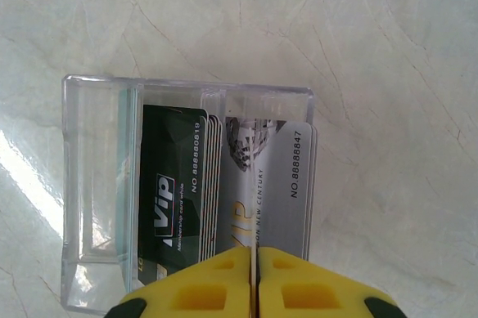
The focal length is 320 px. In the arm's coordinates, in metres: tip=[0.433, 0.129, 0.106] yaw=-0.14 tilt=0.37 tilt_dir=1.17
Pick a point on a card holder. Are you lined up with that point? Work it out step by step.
Card holder: pixel (102, 106)
Where the gripper would land: (245, 224)
Gap right in the image ~ -0.072 m
Gap up in the image ~ 0.048 m
Image right, in the arm's axes = (cos(yaw), sin(yaw)) = (cos(-0.14), sin(-0.14)) = (0.990, -0.140)
Image up, in the arm's axes = (-sin(yaw), cos(yaw)) = (0.140, 0.990)
Move = gap right * image right + gap up * image up = -0.072 * (0.990, -0.140) + 0.048 * (0.140, 0.990) = (-0.065, 0.058) m
Goal = tip + move = (0.433, 0.129) + (-0.065, 0.058) = (0.368, 0.187) m
Length of the move = sqrt((-0.065)**2 + 0.058**2) = 0.087 m
Lined up (within 0.02 m)? 0.087 >= 0.02, so no
